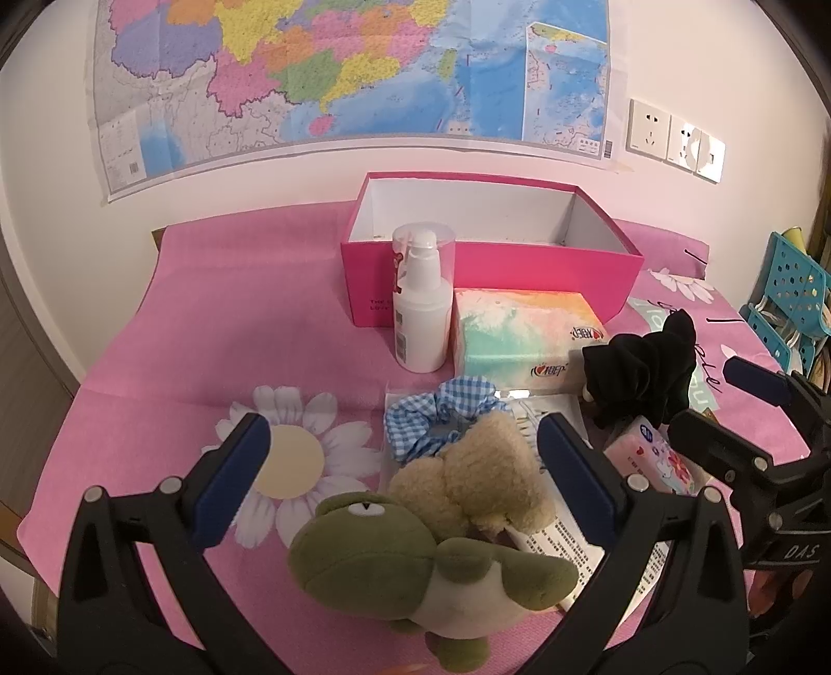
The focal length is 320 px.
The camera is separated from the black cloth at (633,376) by 16.0 centimetres.
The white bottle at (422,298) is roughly 4.2 centimetres across.
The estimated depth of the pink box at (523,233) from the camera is 40.9 centimetres.
